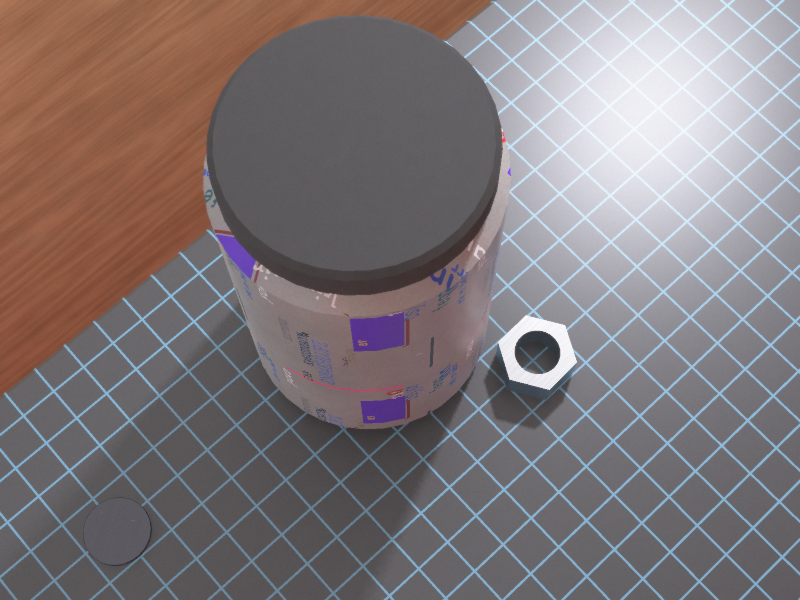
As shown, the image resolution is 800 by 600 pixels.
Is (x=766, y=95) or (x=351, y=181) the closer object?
(x=351, y=181)

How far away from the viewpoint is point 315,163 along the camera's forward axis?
1.150ft

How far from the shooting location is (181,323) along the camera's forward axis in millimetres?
492

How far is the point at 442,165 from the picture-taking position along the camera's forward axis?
0.350 meters

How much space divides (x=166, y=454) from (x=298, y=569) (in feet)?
0.213

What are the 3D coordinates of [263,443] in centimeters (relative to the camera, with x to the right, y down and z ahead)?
(-5.0, 5.3, 47.6)

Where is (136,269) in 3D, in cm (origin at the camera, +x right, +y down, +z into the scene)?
(-21.3, -2.5, 104.4)

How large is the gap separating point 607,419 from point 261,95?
0.194m

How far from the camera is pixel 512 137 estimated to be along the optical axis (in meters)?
0.519

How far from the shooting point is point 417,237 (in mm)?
343

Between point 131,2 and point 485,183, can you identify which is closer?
point 485,183

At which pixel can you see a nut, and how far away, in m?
(549, 339), 0.480 m

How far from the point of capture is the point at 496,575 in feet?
1.504

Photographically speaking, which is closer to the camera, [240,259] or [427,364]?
[240,259]

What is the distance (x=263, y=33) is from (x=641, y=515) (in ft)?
1.809

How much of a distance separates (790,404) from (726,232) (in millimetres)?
72

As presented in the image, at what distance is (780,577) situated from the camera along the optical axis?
45.7 centimetres

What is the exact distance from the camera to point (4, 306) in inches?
36.76
